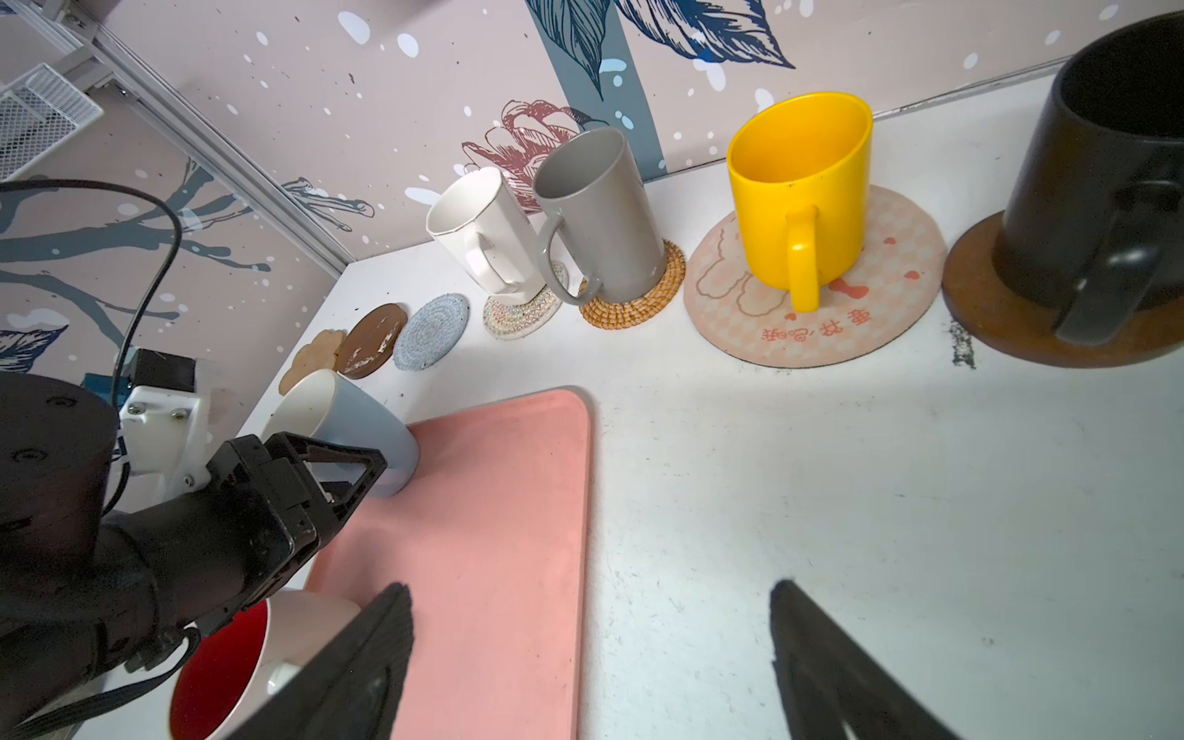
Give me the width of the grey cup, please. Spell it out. Ninety-one millimetres
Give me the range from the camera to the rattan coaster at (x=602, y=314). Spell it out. Three hundred eighty-eight millimetres
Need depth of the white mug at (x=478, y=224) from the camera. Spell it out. Three hundred fifty-five millimetres
